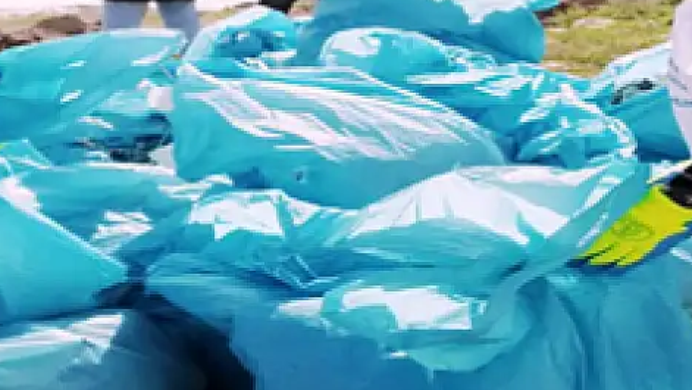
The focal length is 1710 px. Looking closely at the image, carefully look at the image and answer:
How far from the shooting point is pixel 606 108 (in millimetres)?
4125

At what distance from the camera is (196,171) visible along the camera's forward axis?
342 centimetres

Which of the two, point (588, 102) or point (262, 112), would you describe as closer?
point (262, 112)

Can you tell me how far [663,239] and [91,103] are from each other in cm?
120

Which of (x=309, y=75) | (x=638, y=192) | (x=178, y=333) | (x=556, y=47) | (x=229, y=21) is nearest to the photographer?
(x=638, y=192)

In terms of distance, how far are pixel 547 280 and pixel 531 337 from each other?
102 millimetres

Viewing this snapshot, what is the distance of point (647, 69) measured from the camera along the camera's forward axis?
164 inches

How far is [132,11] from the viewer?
5.84m

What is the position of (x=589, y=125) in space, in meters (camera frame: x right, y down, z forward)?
(0.54, -0.15, 3.76)

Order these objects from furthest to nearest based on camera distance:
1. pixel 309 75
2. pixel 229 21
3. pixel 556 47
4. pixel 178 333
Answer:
pixel 556 47
pixel 229 21
pixel 309 75
pixel 178 333

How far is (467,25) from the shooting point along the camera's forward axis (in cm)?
439

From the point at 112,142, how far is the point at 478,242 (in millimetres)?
1410

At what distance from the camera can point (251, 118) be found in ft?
11.2

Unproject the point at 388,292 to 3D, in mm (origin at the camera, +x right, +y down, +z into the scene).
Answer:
(66, 149, 2622)

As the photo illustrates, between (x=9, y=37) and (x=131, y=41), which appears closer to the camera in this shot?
(x=131, y=41)

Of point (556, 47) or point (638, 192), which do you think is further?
point (556, 47)

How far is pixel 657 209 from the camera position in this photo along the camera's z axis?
2.32 metres

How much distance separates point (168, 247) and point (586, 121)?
1.14m

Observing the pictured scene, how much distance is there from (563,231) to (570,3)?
7.28m

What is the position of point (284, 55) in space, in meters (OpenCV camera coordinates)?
(-0.16, -0.36, 4.39)

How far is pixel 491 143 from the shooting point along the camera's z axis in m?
3.58

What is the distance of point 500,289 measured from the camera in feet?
8.17

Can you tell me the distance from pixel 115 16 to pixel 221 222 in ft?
9.86
